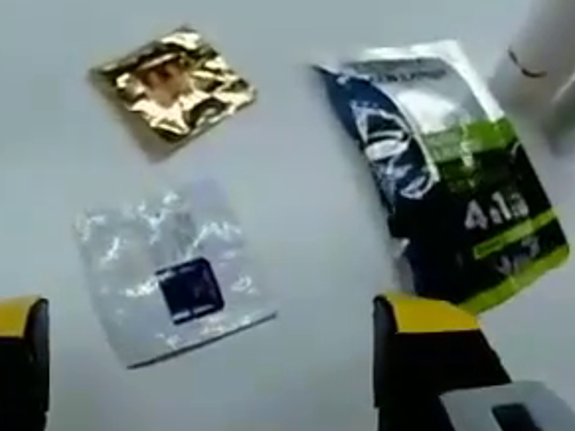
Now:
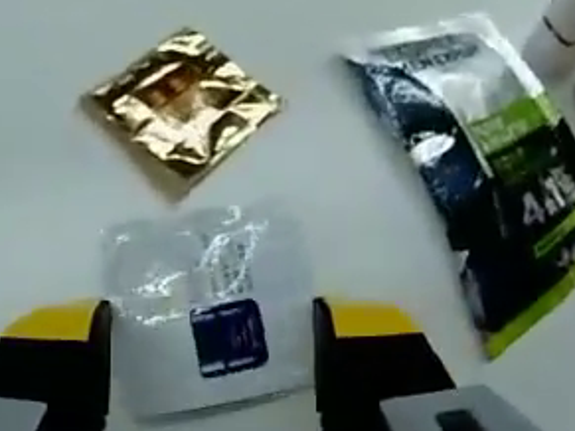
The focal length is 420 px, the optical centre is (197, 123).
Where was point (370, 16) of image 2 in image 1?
[348, 35]
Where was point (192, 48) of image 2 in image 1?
[189, 43]
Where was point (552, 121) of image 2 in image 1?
[508, 144]
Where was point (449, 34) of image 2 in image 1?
[419, 57]
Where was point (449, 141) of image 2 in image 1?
[402, 146]
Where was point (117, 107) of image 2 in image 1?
[119, 82]
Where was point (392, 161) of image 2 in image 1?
[347, 156]
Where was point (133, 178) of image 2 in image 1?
[125, 139]
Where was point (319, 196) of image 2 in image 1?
[277, 175]
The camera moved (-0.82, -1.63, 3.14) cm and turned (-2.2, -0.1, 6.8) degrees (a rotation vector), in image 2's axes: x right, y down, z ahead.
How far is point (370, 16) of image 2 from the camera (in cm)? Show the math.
In image 1: (348, 35)
Lens distortion: too large to triangulate
Estimated depth: about 20.8 cm
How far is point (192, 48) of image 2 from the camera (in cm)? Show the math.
In image 1: (189, 43)
Lens distortion: small
Corrected for the turn = (189, 43) rotated by (2.2, 0.1, -6.8) degrees = (179, 28)
Shift in y = 28 - 48 = -20 px
Pixels from centre = 28 - 123 = -95 px
Depth = (focal length * move down - pixels from centre * move ahead) / shift = (420 * (-1.63) - (-95) * 3.14) / (-20) = (-684.6 - (-298.3)) / (-20) = -386.3 / (-20) = 19.3 cm
